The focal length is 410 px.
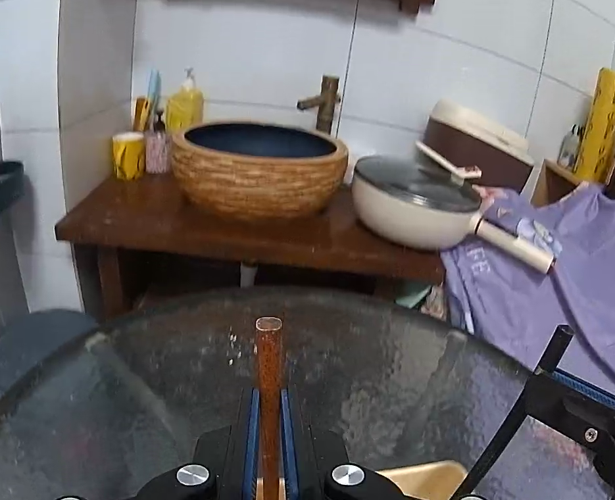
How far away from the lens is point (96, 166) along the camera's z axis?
2.841ft

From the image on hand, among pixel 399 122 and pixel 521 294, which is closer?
pixel 521 294

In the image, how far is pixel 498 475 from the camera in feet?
1.195

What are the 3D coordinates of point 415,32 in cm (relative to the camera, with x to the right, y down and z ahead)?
(30.7, -60.6, 97.8)

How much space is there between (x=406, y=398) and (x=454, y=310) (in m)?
0.370

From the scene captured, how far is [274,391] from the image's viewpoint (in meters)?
0.114

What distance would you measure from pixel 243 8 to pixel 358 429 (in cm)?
101.7

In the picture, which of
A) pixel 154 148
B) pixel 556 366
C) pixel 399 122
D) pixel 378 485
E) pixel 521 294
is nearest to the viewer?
pixel 378 485

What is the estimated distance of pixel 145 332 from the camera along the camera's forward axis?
0.486 meters

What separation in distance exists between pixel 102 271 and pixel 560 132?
1386 millimetres

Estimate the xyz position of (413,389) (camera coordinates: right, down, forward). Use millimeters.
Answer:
(136, 171, 475)

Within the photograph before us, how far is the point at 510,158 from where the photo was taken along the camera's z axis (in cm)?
90.3

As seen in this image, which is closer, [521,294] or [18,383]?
[18,383]

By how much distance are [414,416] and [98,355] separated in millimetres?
389

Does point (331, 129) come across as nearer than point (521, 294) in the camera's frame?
No

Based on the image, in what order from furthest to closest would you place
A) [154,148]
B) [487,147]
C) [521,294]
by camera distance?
[154,148]
[487,147]
[521,294]

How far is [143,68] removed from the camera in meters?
0.985

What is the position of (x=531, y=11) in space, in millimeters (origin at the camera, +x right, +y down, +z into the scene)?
(684, -734, 926)

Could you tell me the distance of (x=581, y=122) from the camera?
3.569 ft

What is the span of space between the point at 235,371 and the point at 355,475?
1.327 feet

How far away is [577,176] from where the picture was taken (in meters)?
1.009

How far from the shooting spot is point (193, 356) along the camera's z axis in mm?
466

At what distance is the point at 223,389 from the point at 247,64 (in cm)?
88.2
